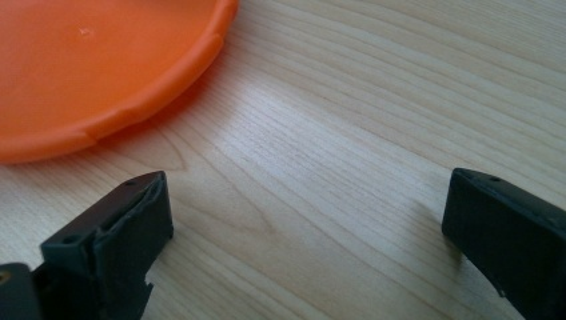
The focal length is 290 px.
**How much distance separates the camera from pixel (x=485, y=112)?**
Roughly 0.120 m

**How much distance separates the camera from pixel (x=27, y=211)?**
Roughly 0.101 m

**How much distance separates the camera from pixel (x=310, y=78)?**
Roughly 0.128 m

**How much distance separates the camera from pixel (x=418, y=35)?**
Roughly 0.140 m

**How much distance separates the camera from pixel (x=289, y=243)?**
Roughly 0.096 m

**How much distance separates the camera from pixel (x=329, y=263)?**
Roughly 0.094 m

